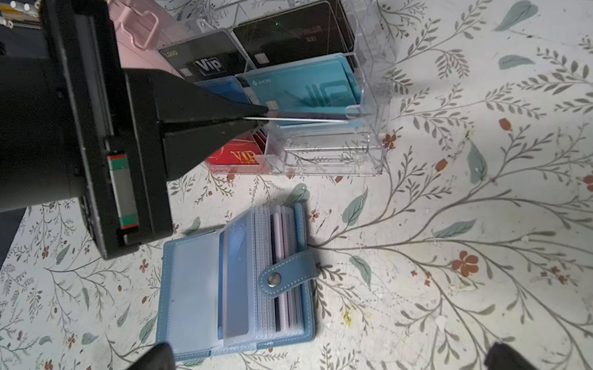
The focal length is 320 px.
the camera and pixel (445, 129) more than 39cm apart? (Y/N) N.
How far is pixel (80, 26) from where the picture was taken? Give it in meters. 0.126m.
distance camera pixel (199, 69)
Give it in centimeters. 30.7cm.
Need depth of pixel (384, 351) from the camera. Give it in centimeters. 21.3cm.
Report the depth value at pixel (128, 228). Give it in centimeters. 14.5cm.
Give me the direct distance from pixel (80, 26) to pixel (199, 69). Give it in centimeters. 18.7cm.
